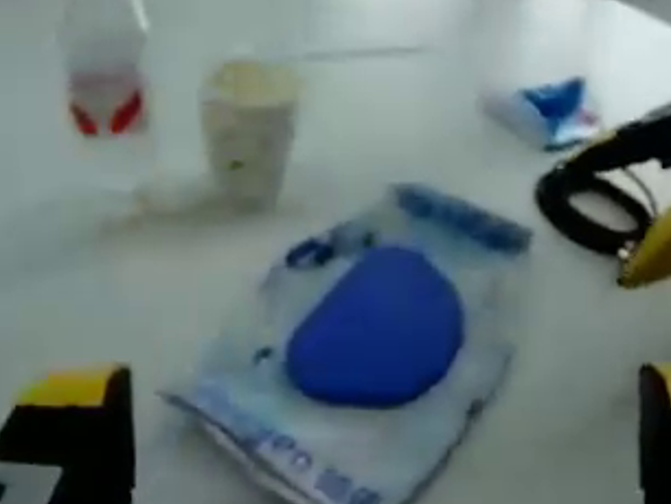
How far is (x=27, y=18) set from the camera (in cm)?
54.5

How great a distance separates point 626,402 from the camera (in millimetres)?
213

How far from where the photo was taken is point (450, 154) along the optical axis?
38.1 cm

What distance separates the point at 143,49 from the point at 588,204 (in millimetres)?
352

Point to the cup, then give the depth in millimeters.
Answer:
[248,128], 256 millimeters

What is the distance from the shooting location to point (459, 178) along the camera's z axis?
1.168ft

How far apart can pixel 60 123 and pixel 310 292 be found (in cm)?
28.0

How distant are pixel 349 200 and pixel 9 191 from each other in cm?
25.4

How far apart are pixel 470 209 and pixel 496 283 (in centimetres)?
5.2

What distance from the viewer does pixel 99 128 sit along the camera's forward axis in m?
0.229

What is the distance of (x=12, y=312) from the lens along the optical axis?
0.213m

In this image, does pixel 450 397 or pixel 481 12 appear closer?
pixel 450 397

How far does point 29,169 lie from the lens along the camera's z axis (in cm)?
29.9

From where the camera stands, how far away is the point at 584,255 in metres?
0.302

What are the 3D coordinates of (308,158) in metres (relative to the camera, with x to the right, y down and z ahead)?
(-0.021, -0.071, 0.352)

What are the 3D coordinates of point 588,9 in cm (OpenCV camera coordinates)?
(78.8, -73.6, 115.1)

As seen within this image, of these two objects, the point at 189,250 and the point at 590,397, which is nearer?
the point at 590,397

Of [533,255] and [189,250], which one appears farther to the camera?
[533,255]
